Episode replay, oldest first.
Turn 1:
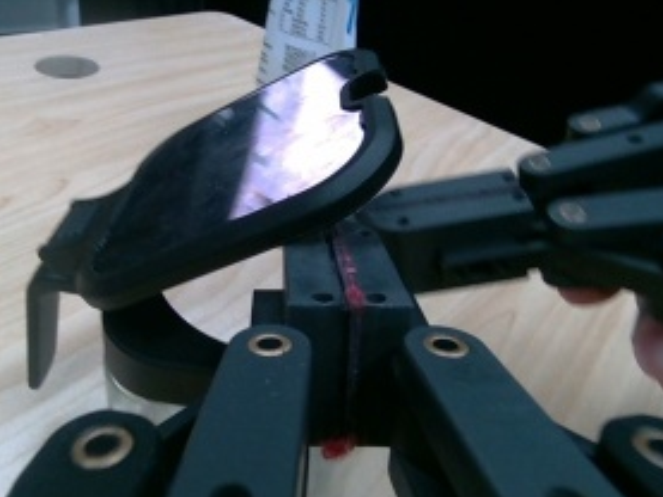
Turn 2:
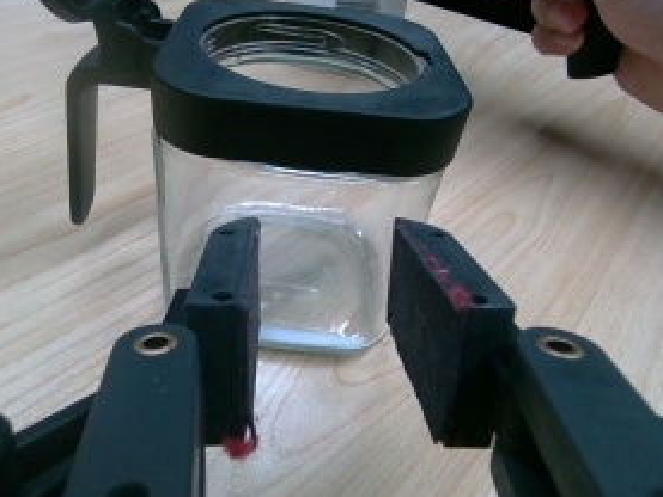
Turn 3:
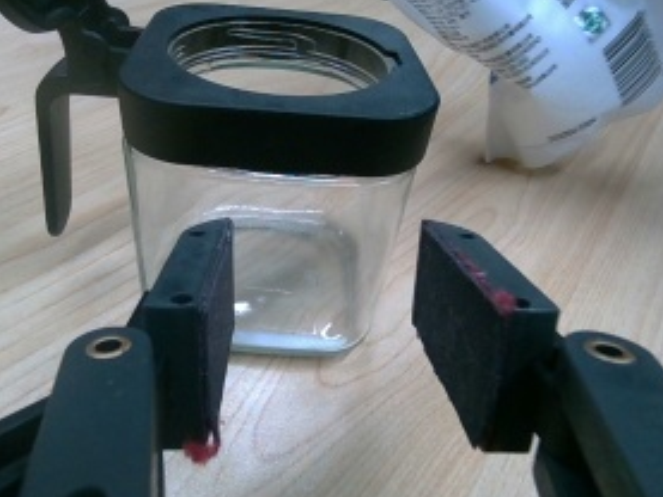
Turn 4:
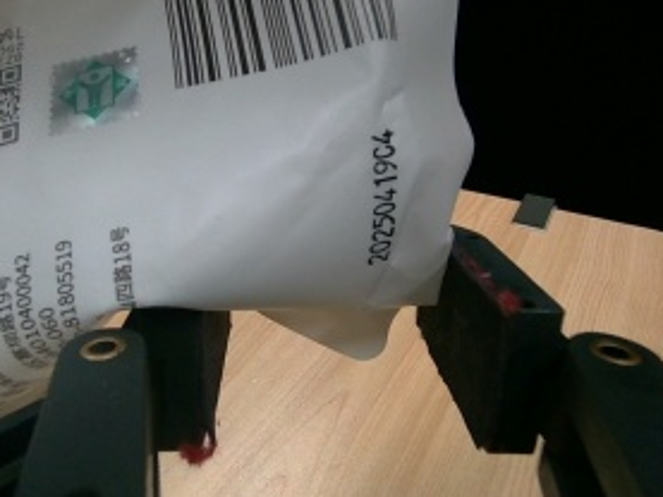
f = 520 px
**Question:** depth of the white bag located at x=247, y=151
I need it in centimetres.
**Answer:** Around 6.4 centimeters

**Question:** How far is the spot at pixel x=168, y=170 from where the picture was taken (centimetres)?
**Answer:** Around 6.5 centimeters

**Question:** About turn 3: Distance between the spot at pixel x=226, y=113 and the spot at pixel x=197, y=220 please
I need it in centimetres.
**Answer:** Around 3.1 centimeters

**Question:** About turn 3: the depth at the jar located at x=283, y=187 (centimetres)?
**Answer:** Around 11.8 centimeters

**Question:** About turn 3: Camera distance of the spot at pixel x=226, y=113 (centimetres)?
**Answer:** Around 10.3 centimeters

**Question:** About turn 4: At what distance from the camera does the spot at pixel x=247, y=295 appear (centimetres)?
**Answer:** Around 6.9 centimeters

